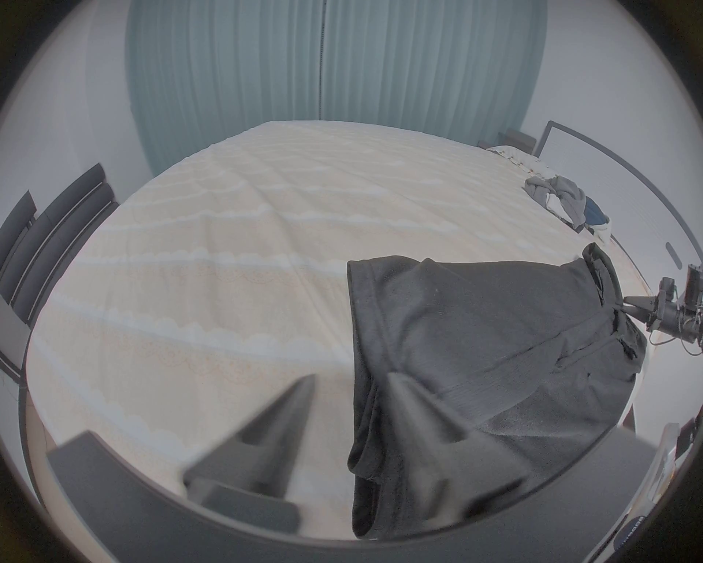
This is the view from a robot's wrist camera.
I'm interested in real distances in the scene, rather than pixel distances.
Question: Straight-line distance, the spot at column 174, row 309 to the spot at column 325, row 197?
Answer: approx. 0.211m

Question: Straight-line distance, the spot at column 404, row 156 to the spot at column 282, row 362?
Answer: approx. 0.517m

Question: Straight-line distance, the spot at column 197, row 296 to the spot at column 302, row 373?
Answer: approx. 0.107m

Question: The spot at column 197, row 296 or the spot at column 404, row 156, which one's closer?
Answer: the spot at column 197, row 296

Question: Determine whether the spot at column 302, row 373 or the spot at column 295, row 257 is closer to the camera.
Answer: the spot at column 302, row 373

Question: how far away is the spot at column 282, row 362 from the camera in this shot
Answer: approx. 0.107m

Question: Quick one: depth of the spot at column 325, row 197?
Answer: approx. 0.240m

